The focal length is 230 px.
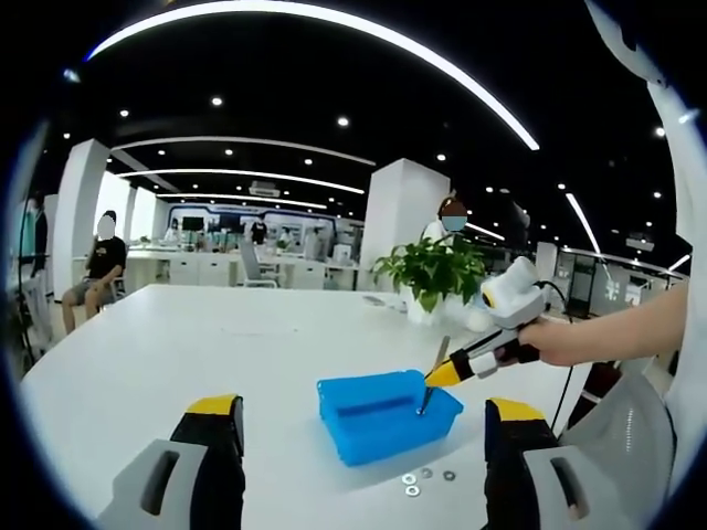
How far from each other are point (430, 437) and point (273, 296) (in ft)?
2.746

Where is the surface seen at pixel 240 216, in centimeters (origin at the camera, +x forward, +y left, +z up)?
(442.3, 274.4, 156.1)

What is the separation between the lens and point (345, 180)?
452.2 centimetres

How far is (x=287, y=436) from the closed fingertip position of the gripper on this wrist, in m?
0.201

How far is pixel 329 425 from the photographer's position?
0.249 metres

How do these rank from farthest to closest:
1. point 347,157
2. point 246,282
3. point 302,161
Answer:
point 302,161, point 347,157, point 246,282

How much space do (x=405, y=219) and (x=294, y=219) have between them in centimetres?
279.3

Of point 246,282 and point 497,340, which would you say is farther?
point 246,282

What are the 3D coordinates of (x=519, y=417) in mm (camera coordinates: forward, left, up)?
(68, -63, -53)

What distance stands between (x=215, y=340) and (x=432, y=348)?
54.4 centimetres

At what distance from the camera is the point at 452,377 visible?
25.6cm

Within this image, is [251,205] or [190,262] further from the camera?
[251,205]

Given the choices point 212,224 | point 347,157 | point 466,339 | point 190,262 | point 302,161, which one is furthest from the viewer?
point 212,224

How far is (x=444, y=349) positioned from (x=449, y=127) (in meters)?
2.799

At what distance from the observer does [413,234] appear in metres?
3.101

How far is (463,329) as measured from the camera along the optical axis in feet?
2.578

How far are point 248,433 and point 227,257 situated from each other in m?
2.450

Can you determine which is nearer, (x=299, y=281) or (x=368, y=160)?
(x=299, y=281)

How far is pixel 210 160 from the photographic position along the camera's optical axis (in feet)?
10.559

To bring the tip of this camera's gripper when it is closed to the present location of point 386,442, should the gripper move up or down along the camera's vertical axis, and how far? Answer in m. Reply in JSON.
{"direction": "down", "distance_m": 0.108}

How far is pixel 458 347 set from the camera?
24.28 inches

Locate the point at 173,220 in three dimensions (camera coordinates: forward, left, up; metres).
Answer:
(3.910, 4.473, 1.586)

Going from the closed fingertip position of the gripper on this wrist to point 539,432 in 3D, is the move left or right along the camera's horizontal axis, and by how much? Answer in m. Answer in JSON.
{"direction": "right", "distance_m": 0.061}

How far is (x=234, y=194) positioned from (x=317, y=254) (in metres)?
2.863

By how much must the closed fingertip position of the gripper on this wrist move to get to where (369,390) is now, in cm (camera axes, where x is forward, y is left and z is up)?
(20.6, -0.3, -9.3)

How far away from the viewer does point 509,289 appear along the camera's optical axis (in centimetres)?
23.8

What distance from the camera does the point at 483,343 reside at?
0.279 meters
